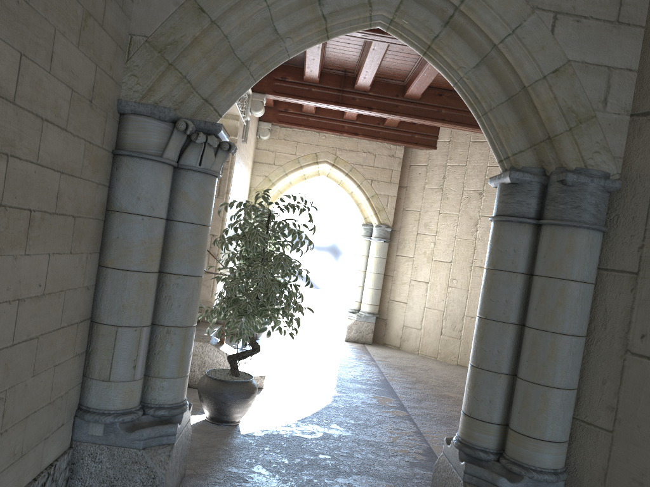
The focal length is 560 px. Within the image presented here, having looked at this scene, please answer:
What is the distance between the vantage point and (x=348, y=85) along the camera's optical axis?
6482 millimetres

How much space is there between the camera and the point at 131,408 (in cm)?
237

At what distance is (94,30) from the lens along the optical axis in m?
1.95

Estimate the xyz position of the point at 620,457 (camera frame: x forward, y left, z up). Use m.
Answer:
(2.34, -1.23, -0.78)

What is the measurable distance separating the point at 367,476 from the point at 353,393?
192 cm

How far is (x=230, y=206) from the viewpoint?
3719mm

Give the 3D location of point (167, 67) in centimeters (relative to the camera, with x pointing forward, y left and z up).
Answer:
(230, 65, 83)

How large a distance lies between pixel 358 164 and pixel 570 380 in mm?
6097

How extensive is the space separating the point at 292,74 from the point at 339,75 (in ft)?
1.75

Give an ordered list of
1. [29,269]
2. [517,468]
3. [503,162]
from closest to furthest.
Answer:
[29,269] → [517,468] → [503,162]

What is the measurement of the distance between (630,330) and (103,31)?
238cm

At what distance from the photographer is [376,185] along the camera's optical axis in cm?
817

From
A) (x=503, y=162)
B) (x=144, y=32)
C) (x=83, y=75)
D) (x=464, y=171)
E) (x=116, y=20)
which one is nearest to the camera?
(x=83, y=75)

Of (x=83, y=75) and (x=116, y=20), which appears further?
(x=116, y=20)

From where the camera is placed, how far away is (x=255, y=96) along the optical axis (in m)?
6.42

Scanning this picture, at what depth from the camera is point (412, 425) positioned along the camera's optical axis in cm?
442

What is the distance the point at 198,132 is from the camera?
7.89 ft

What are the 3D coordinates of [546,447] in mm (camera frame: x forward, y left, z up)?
(2407, -950, -761)

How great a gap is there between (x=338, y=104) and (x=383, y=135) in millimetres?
1673

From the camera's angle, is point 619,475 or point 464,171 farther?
point 464,171

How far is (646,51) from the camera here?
244 centimetres

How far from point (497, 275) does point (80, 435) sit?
6.35 ft

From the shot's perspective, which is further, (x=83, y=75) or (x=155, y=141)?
(x=155, y=141)
